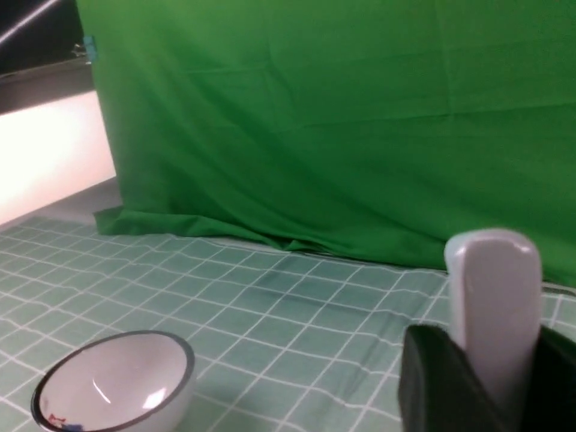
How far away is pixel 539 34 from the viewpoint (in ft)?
1.502

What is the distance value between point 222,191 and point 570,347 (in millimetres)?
614

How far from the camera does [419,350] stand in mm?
105

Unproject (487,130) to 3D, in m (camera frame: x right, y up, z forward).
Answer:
(0.182, 0.078, 0.505)

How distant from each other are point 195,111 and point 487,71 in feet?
1.156

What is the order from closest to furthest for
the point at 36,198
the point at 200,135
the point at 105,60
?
1. the point at 200,135
2. the point at 105,60
3. the point at 36,198

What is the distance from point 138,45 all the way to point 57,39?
0.351m

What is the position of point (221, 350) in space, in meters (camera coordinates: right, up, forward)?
(-0.059, -0.119, 0.481)

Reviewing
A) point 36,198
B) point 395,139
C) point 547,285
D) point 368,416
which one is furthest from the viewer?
point 36,198

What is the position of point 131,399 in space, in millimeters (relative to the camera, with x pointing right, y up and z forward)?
(-117, -137, 402)

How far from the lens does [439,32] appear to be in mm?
499

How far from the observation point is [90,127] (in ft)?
6.880

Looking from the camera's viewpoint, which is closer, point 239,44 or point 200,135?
point 239,44

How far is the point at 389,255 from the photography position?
587 millimetres

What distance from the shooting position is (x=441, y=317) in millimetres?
478

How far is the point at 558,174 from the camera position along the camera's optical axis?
48.4 centimetres

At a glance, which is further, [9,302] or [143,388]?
[9,302]

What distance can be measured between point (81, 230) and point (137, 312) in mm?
305

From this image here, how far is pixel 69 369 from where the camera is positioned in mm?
401

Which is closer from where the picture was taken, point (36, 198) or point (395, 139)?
point (395, 139)

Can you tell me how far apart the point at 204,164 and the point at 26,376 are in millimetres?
332

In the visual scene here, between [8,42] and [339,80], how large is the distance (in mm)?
626

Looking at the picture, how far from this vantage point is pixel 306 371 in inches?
17.19
